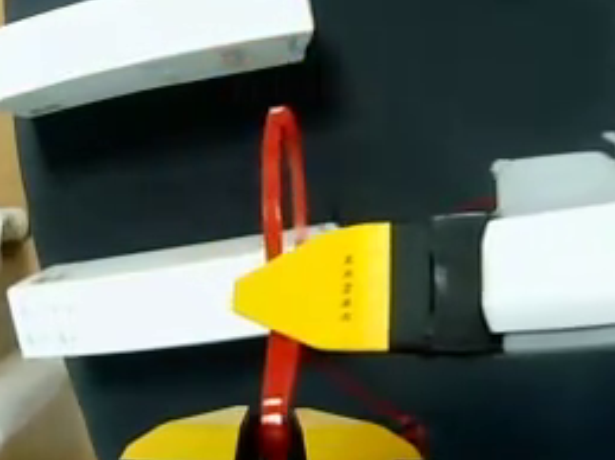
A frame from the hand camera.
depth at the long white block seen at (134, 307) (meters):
0.359
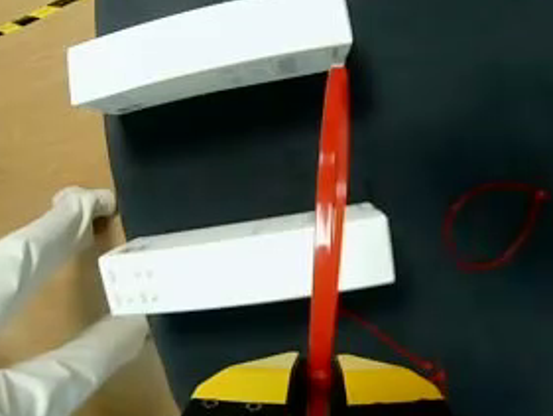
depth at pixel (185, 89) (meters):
0.420
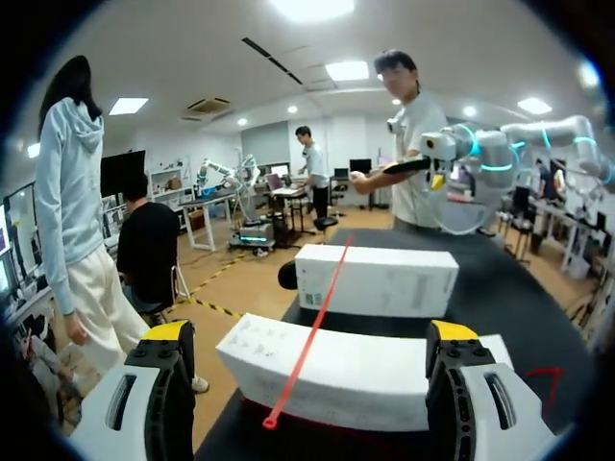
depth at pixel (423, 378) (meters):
0.110
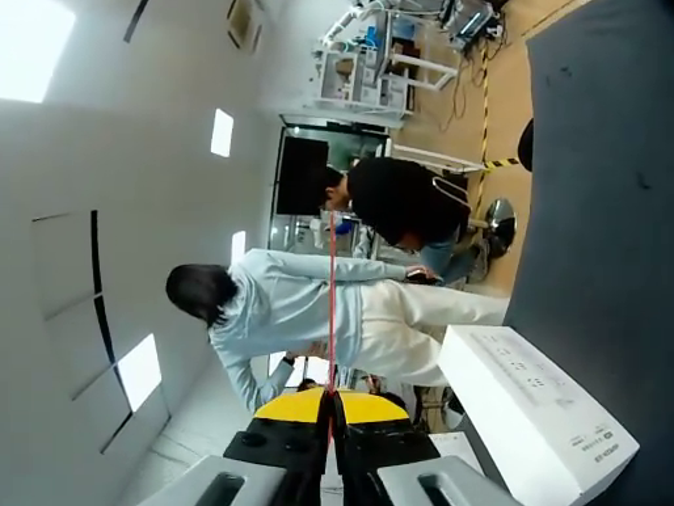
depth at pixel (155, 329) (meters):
2.259
